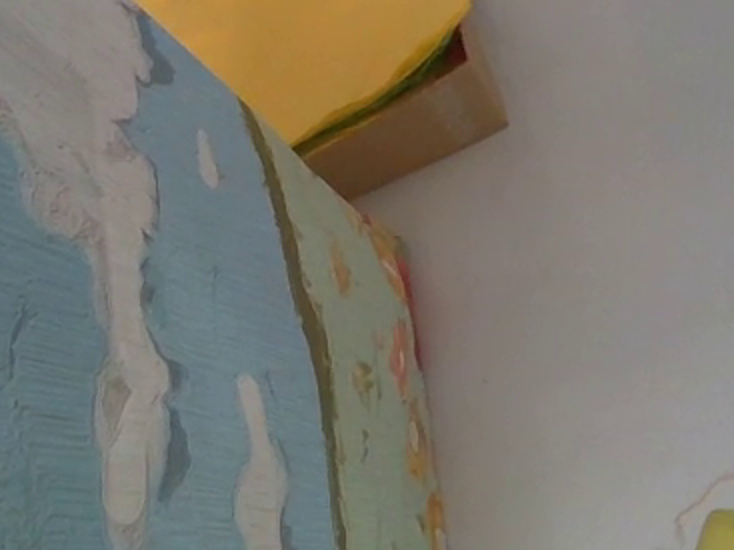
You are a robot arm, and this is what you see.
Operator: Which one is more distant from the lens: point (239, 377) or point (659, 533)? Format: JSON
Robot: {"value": "point (659, 533)"}
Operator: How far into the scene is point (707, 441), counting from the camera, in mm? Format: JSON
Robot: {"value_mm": 309}
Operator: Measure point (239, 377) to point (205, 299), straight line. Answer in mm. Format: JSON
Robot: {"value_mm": 21}
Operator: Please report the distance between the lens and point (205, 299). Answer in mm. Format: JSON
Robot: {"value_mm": 191}
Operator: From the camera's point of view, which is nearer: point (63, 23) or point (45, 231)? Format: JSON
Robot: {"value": "point (45, 231)"}
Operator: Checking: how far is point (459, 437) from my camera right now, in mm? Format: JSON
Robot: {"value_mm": 347}
